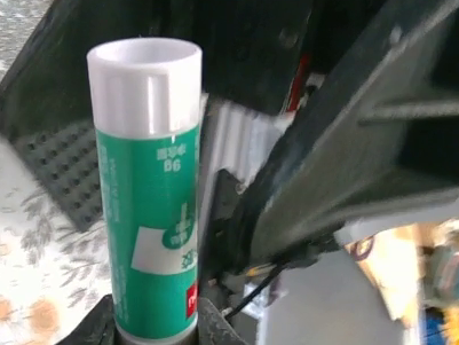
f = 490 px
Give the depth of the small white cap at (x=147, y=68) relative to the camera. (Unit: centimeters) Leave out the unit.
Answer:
7.8
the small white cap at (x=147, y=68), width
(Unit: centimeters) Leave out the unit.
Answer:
1.9
